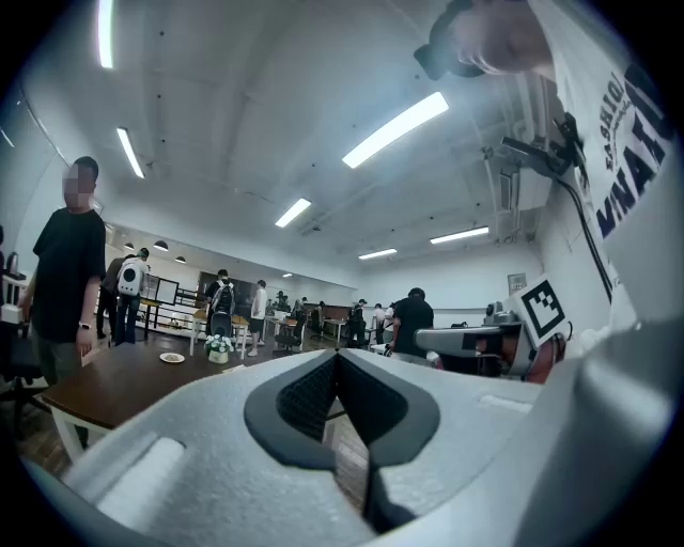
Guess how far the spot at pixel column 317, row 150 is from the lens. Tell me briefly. Estimated at 7.8 feet.
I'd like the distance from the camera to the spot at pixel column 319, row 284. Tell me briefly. Its depth is about 22.9 feet.
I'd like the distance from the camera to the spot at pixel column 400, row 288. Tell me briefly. It's roughly 16.7 feet from the lens.
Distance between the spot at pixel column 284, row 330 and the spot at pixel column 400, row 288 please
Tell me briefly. The distance is about 12.3 feet.
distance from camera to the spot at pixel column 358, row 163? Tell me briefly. I'd estimate 5.5 feet.
